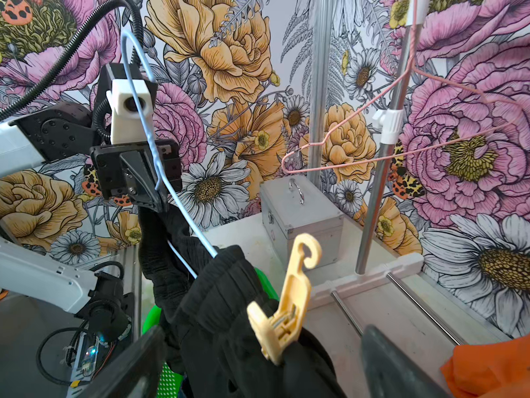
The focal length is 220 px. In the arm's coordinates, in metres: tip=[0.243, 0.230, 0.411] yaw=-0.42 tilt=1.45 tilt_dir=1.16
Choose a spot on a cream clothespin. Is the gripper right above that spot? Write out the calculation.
Cream clothespin: at (277, 330)
Going straight down, the gripper lands at: (265, 354)
Gap right in the image ~ 0.007 m
Gap up in the image ~ 0.012 m
Image right, in the arm's axes = (cos(yaw), sin(yaw)) = (cos(-0.42), sin(-0.42)) = (0.913, -0.408)
Image up, in the arm's axes = (-sin(yaw), cos(yaw)) = (0.408, 0.913)
Move = gap right * image right + gap up * image up = 0.007 * (0.913, -0.408) + 0.012 * (0.408, 0.913) = (0.011, 0.008) m
Target = tip + move = (0.243, 0.230) + (0.011, 0.008) = (0.254, 0.238) m
Distance to move = sqrt(0.011**2 + 0.008**2) = 0.014 m
Lined up (within 0.02 m)? 0.014 < 0.02, so yes
